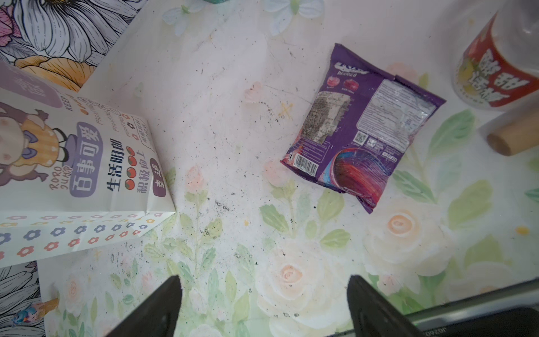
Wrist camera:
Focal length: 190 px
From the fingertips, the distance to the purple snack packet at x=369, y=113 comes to 201 mm.
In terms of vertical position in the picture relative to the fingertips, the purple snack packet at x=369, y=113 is further up.
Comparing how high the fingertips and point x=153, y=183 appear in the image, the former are lower.
